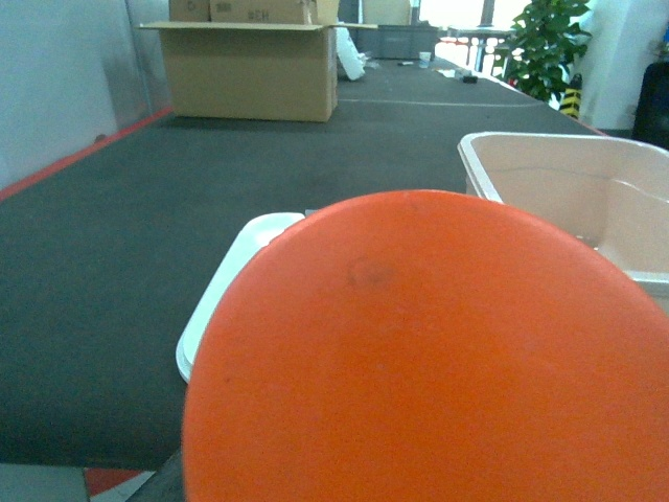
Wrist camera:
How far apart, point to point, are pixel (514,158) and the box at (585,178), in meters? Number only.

0.095

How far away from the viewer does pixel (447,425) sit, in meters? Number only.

0.061

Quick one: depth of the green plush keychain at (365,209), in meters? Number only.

green plush keychain not found

